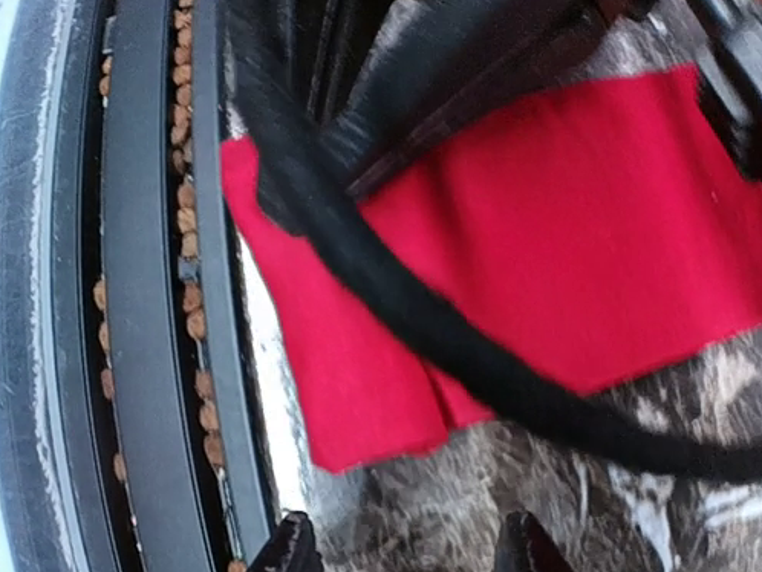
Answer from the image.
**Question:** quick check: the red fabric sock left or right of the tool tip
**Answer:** Right.

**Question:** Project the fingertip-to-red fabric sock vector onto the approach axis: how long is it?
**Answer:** 7.0 cm.

